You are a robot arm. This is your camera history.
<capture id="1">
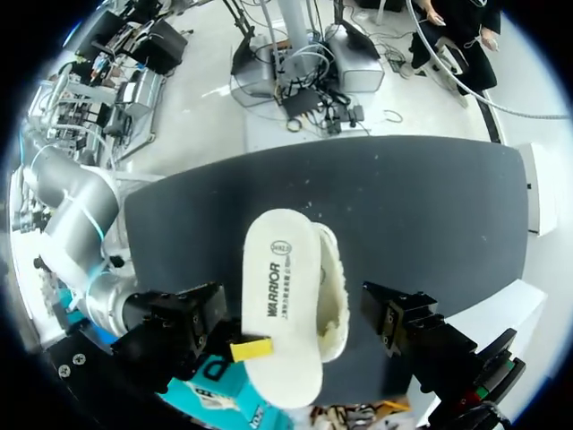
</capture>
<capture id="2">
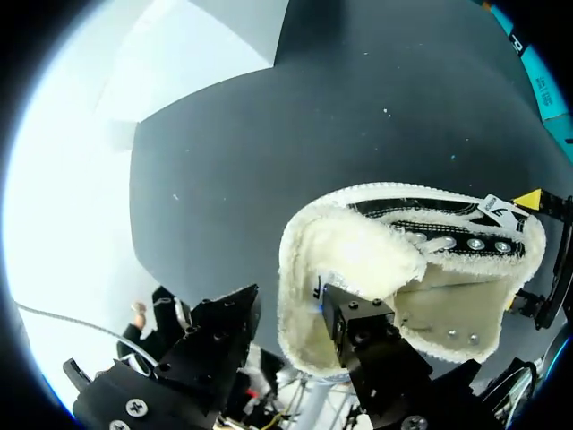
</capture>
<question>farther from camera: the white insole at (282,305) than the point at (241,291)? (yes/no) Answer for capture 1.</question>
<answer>no</answer>
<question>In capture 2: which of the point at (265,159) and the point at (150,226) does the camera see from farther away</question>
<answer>the point at (150,226)</answer>
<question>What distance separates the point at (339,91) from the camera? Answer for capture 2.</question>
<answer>14.4 cm</answer>
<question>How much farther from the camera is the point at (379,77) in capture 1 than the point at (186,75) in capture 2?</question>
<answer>50.9 cm</answer>
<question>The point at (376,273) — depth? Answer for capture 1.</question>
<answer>29.6 cm</answer>
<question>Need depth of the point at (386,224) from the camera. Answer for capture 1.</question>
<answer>28.7 cm</answer>
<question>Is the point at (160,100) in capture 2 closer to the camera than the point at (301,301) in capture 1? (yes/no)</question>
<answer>no</answer>
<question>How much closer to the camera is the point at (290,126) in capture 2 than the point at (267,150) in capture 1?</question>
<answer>14.8 cm</answer>
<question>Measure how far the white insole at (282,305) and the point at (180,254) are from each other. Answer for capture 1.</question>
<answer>32.9 cm</answer>
